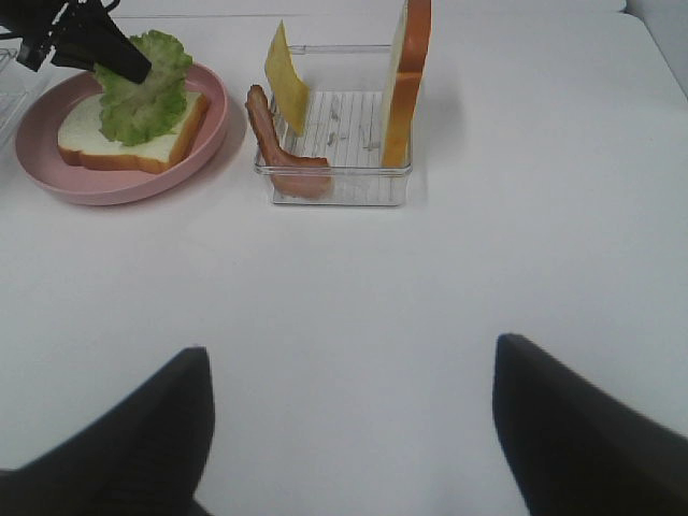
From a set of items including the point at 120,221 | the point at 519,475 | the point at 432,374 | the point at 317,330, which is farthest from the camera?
the point at 120,221

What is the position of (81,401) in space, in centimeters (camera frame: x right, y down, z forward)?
(-18.0, 11.3, 37.3)

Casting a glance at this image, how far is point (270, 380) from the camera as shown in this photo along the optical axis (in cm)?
37.4

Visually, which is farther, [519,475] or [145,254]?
[145,254]

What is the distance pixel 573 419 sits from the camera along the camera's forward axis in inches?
3.31

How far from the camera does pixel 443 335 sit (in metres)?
0.388

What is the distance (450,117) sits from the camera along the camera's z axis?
54.8cm

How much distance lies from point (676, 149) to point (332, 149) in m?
0.318

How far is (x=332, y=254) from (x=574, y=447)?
36.2cm

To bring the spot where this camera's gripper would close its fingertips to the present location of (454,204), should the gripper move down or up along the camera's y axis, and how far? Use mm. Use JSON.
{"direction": "up", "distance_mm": 68}

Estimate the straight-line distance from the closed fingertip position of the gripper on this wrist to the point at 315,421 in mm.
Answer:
252

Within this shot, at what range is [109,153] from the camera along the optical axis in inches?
19.70

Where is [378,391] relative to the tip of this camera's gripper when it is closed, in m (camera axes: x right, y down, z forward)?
(0.019, 0.065, 0.248)

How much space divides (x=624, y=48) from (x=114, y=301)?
58.9 cm

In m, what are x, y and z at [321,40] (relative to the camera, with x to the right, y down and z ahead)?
(-0.026, -0.240, 0.655)

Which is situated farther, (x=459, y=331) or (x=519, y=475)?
(x=459, y=331)

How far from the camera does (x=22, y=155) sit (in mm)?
503

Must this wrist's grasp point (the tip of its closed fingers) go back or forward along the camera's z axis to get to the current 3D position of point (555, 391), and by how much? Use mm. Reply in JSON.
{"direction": "back", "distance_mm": 25}

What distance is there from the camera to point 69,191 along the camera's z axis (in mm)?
468

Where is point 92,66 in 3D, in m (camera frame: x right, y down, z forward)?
(-0.217, -0.148, 0.469)

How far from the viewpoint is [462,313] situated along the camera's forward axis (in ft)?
1.310

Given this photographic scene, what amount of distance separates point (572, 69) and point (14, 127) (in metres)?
0.603

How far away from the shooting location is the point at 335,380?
371mm

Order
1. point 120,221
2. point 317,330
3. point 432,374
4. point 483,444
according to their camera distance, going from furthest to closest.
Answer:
point 120,221 > point 317,330 > point 432,374 > point 483,444

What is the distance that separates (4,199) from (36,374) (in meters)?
0.202

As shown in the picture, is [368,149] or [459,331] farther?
[368,149]
